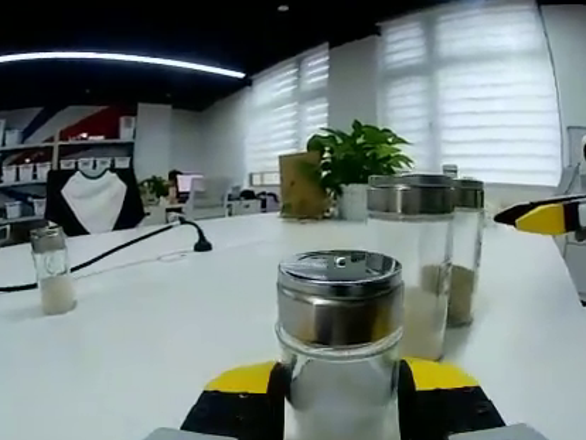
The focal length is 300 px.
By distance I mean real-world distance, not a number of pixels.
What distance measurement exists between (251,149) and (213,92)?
1677 millimetres

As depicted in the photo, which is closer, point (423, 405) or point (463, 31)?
point (423, 405)

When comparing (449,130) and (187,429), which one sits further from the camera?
(449,130)

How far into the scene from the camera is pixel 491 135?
1.937 m

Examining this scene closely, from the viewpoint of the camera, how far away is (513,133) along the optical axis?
1.799m

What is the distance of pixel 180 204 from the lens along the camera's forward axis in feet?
9.845

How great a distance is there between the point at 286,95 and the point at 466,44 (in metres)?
2.358

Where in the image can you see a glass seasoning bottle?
(337, 369)

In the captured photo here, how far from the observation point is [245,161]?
14.579 feet

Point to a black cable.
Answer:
(106, 252)

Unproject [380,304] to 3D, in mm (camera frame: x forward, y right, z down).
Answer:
(84, 26, 25)

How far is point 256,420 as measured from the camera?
7.1cm

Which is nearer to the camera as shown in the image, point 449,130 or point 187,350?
point 187,350

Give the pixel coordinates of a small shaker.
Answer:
(54, 273)

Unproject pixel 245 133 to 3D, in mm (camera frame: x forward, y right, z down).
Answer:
(4411, -751, -1309)

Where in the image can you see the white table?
(95,377)

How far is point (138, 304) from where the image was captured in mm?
285

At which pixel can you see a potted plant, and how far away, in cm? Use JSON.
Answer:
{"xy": [355, 164], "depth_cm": 98.3}

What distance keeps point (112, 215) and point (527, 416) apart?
53.15 inches

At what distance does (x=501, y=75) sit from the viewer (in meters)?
1.779

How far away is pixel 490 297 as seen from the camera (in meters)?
0.255

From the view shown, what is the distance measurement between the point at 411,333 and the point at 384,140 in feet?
3.093
